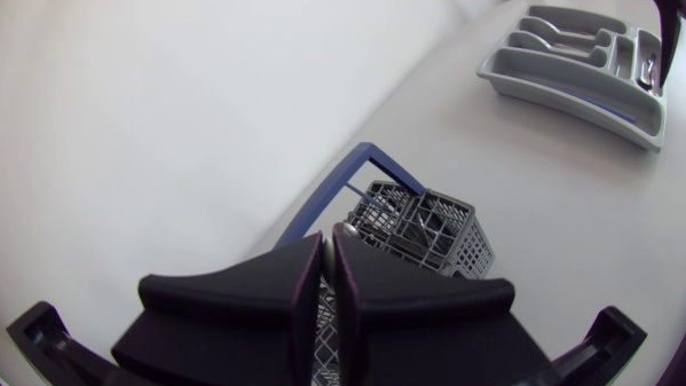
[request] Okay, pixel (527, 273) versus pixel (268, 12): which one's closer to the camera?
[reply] pixel (527, 273)
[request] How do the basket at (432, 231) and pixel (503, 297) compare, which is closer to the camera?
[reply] pixel (503, 297)
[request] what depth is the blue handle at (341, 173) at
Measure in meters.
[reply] 0.206 metres
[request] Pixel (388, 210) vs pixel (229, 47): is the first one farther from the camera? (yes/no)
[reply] no
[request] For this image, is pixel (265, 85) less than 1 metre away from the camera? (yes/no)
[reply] yes
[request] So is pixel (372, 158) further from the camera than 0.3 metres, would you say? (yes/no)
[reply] no
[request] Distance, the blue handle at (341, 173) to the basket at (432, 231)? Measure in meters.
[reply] 0.099 metres
